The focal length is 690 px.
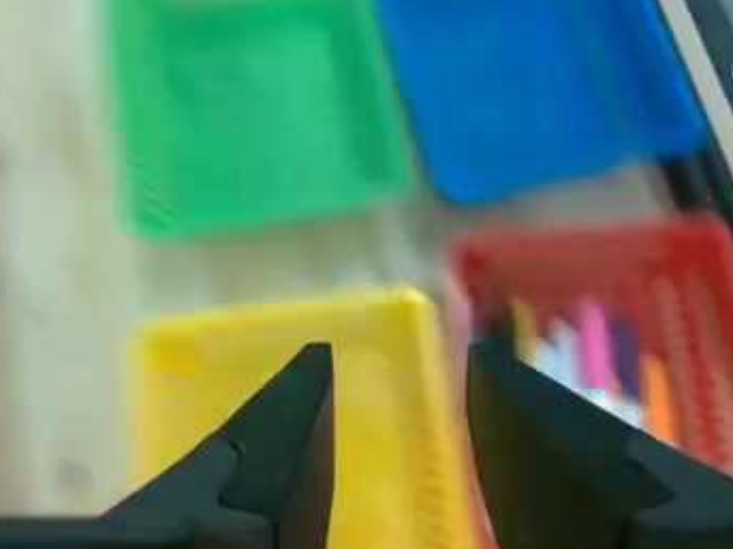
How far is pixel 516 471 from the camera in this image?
8.5cm

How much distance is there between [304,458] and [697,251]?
254 mm

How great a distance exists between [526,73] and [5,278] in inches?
10.67

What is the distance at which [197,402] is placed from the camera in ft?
0.99

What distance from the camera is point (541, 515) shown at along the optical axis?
78 mm

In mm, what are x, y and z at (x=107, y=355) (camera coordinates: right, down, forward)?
(-117, 37, 310)

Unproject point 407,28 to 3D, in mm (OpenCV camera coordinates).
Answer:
(20, -125, 348)

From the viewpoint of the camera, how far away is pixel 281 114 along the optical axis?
1.108ft

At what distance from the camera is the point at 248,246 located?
0.32 meters

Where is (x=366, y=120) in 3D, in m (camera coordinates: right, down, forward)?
(0.000, -0.070, 0.313)

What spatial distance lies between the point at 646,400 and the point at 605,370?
23 mm

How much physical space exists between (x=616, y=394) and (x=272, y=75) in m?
0.22

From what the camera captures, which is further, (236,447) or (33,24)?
(33,24)

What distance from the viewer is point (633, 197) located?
0.34m

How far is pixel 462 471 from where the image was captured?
25.2 centimetres

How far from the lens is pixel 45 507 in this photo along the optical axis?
0.966 ft

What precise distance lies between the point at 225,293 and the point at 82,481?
0.335 ft

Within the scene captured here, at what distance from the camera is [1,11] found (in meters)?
0.34

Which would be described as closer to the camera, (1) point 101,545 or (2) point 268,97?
(1) point 101,545

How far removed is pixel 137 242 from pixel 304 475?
27.2 centimetres

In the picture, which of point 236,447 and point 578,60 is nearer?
point 236,447

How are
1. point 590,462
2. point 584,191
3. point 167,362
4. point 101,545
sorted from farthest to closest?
point 584,191
point 167,362
point 590,462
point 101,545

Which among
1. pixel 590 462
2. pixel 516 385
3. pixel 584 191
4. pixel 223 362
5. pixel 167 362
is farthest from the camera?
pixel 584 191
